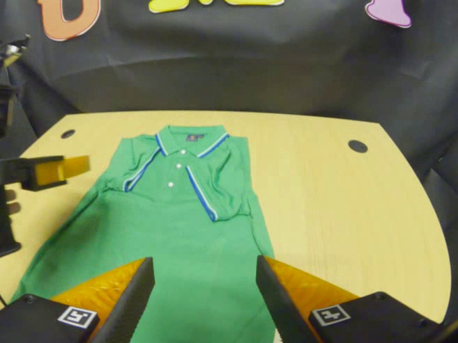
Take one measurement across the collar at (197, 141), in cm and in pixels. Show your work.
Real span ≈ 15.7 cm
Opposite edges: (157, 141), (222, 141)
Span in the image = 222 − 157 = 65 px
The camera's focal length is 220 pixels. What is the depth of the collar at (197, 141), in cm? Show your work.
Distance = focal length × real span ÷ span in the image = 220 × 15.7 ÷ 65 = 53.1 cm
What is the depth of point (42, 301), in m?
0.063
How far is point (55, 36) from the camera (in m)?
0.522
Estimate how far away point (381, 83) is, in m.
0.447
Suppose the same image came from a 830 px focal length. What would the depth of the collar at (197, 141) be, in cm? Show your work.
Distance = focal length × real span ÷ span in the image = 830 × 15.7 ÷ 65 = 200.5 cm
